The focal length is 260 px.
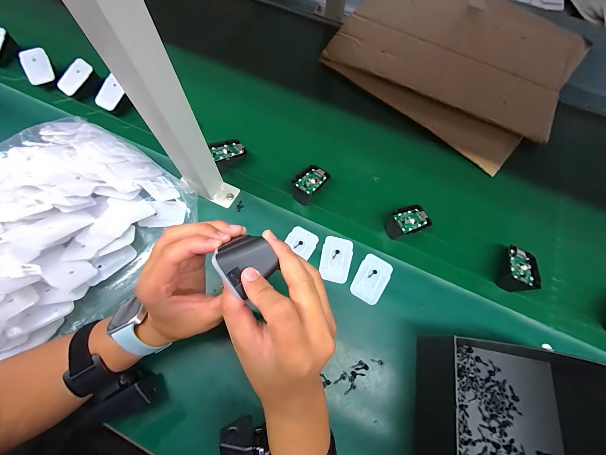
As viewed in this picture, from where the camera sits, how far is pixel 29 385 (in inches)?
10.43

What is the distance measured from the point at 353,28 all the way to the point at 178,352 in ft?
2.341

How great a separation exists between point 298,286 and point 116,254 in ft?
1.052

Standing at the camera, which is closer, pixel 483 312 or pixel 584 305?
pixel 483 312

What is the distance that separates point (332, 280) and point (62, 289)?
359mm

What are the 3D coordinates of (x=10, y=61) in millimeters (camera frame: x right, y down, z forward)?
(-607, -345, 534)

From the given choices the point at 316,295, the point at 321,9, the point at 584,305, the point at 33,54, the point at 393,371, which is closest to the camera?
the point at 316,295

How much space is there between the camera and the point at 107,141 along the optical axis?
39.7 cm

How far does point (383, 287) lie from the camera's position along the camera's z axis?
0.373 m

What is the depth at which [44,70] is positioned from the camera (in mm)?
504

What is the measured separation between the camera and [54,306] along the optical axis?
0.336 m

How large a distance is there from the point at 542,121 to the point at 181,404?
0.770 metres

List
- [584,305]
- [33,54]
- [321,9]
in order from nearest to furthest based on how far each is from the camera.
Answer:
[584,305]
[33,54]
[321,9]

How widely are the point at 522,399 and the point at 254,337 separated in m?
0.364

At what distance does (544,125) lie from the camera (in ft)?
1.626

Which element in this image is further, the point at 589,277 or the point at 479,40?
the point at 479,40

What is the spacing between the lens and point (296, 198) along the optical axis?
0.435 meters

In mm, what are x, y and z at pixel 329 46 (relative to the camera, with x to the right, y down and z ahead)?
(58, -396, 564)

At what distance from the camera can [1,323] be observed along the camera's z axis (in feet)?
1.024

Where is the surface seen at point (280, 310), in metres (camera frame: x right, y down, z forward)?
(-0.015, 0.054, 0.168)

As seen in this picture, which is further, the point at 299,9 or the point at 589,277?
the point at 299,9

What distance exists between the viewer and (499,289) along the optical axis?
391mm

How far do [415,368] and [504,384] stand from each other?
115 millimetres
